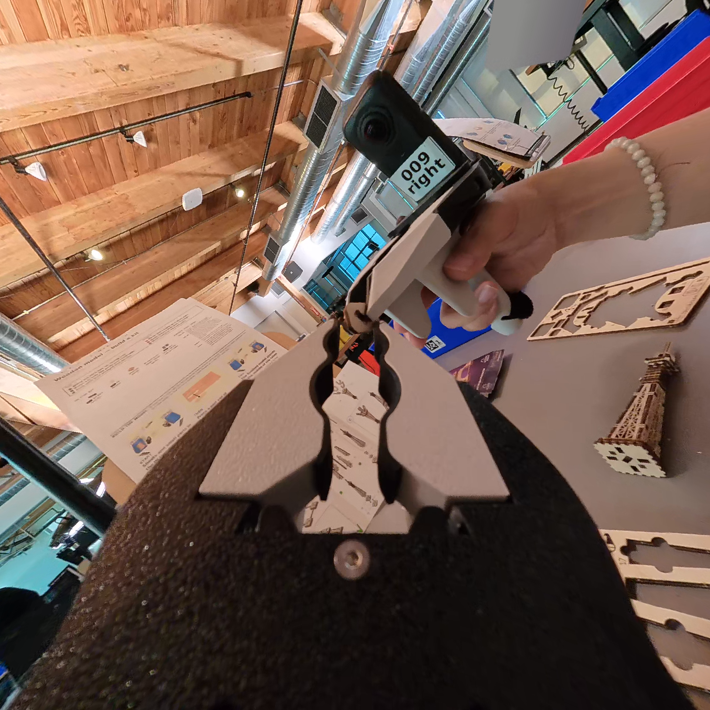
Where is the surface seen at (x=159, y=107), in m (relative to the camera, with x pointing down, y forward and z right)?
(-2.270, 2.731, -1.788)

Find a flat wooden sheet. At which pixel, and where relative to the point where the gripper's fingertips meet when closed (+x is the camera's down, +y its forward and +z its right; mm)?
(622, 303), offset (-41, 165, 285)

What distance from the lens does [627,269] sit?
358 mm

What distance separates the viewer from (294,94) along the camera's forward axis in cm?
390.9

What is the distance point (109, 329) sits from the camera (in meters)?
4.714

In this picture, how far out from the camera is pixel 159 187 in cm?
319.3

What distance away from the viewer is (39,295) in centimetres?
334.5

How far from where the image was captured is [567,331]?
13.74 inches

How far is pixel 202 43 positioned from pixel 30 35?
1.115m

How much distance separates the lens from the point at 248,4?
262.0cm

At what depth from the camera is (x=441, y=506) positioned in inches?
2.49

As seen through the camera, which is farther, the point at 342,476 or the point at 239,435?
the point at 342,476

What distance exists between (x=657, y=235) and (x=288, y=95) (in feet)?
15.979

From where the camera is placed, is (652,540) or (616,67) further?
(616,67)

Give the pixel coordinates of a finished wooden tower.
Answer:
[637, 415]

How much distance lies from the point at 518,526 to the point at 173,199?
4127mm

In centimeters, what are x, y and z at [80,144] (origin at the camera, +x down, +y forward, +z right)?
(-176.1, 248.7, -229.6)

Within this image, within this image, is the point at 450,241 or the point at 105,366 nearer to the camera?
the point at 450,241

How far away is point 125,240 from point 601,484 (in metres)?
4.856
